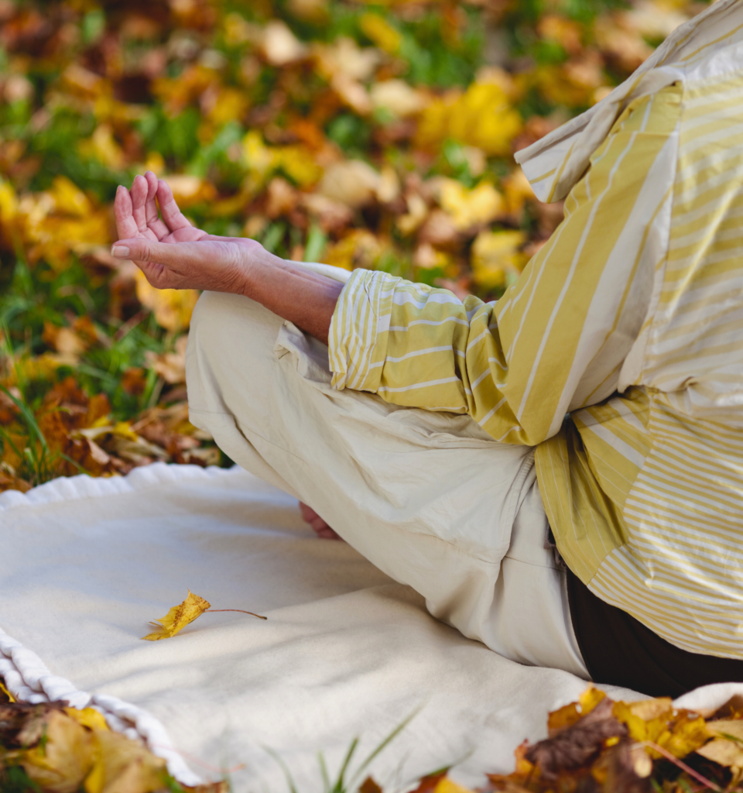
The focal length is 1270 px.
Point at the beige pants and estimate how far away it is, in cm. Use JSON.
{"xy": [385, 479], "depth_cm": 120.1}
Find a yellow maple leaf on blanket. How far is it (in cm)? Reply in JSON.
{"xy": [186, 616], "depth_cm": 121.8}
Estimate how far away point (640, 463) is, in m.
1.085
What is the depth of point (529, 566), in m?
1.148
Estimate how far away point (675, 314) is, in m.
1.013
